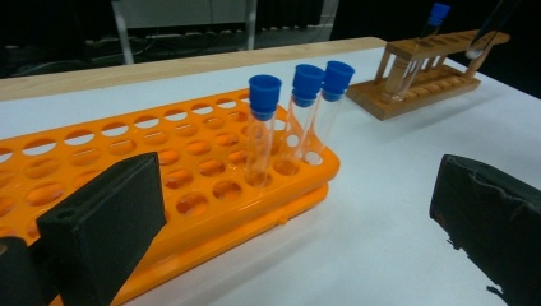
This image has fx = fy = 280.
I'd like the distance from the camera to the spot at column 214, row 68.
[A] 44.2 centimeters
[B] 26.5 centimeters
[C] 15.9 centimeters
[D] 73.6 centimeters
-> [A]
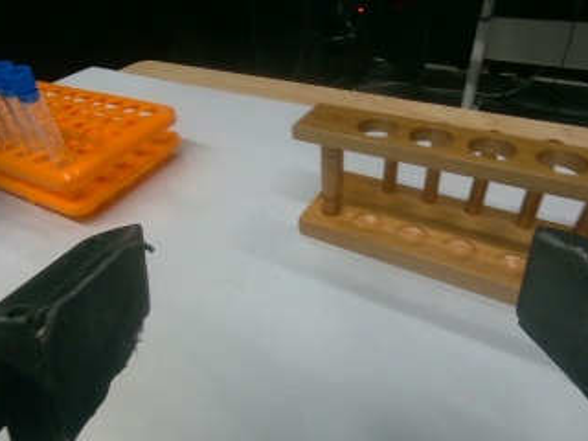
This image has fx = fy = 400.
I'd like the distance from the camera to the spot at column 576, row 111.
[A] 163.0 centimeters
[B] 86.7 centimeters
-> [A]
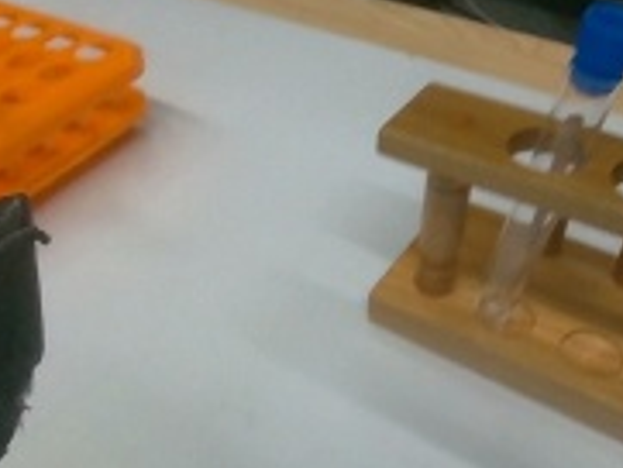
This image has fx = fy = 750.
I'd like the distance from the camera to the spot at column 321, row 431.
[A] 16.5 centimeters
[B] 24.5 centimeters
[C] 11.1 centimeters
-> [B]
